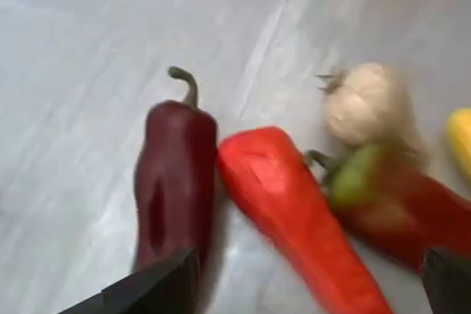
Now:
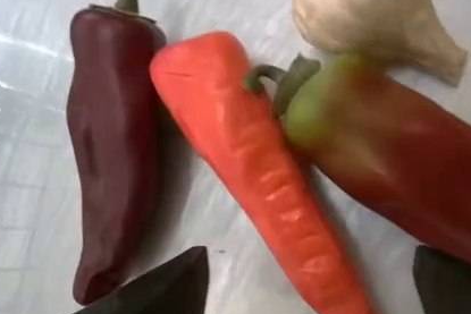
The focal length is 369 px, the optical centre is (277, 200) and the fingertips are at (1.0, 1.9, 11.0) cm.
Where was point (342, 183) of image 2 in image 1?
[373, 235]
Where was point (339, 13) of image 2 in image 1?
[369, 119]
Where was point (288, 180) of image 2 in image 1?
[335, 234]
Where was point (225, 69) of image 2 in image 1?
[284, 152]
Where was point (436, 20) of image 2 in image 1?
[417, 130]
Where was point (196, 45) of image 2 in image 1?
[261, 134]
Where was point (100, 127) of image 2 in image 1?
[169, 197]
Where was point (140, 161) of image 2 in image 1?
[199, 227]
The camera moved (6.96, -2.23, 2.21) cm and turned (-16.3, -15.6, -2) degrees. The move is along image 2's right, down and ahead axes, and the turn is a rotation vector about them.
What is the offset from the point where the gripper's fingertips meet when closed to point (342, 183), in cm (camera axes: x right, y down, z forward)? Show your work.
Same point in image 1: (373, 235)
Lens distortion: small
With the camera's turn undone = (373, 235) rotated by (16.3, 15.6, 2) degrees = (495, 132)
Shift in x = 495 − 342 = 153 px
Pixels from centre = 495 − 277 = 218 px
Depth = (focal length × move right − pixels from centre × move ahead) ÷ shift = (369 × 6.96 − 218 × 2.21) ÷ 153 = (2568.24 − 481.78) ÷ 153 = 2086.46 ÷ 153 = 13.6 cm
Right of the camera = (x − centre x) × depth ÷ focal length = (342 − 277) × 13.6 ÷ 369 = 2.4 cm
Down from the camera = (y − centre y) × depth ÷ focal length = (183 − 200) × 13.6 ÷ 369 = -0.6 cm
From the fingertips = (right, down, depth) − fingertips = (2.4, -0.6, 13.6) − (1.0, 1.9, 11.0) = (1.4, -2.5, 2.6) cm
Between the fingers? no
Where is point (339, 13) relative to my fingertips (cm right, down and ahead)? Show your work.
Same point in image 1: (369, 119)
Lens distortion: small
With the camera's turn undone = (369, 119) rotated by (16.3, 15.6, 2) degrees = (513, -15)
Shift in x = 513 − 339 = 174 px
Pixels from centre = 513 − 277 = 236 px
Depth = (focal length × move right − pixels from centre × move ahead) ÷ shift = (369 × 6.96 − 236 × 2.21) ÷ 174 = (2568.24 − 521.56) ÷ 174 = 2046.68 ÷ 174 = 11.8 cm
Right of the camera = (x − centre x) × depth ÷ focal length = (339 − 277) × 11.8 ÷ 369 = 2.0 cm
Down from the camera = (y − centre y) × depth ÷ focal length = (13 − 200) × 11.8 ÷ 369 = -6.0 cm
From the fingertips = (right, down, depth) − fingertips = (2.0, -6.0, 11.8) − (1.0, 1.9, 11.0) = (1.0, -7.9, 0.8) cm
Between the fingers? no
